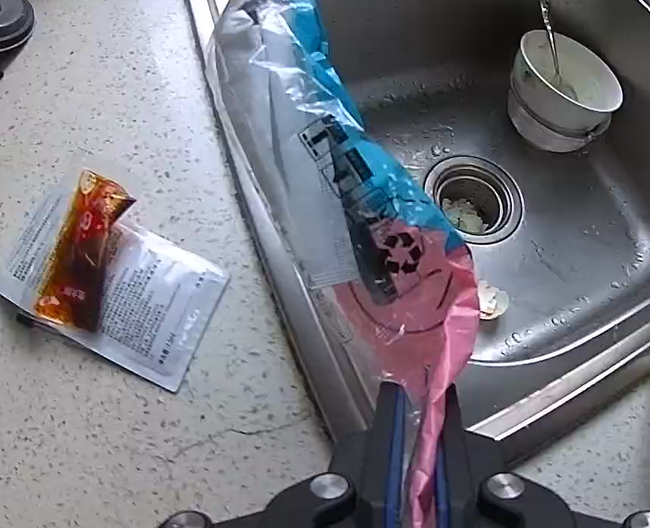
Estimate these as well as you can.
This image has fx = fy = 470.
<question>Need the farther of the spot at 79,507 and the spot at 519,526 from the camera.</question>
<answer>spot at 79,507</answer>
<question>Check which of the spot at 397,413 and the spot at 189,439 is farther from the camera.</question>
<answer>spot at 189,439</answer>
<question>Which of the spot at 199,171 and the spot at 519,188 is the camera farther from?</question>
<answer>spot at 519,188</answer>
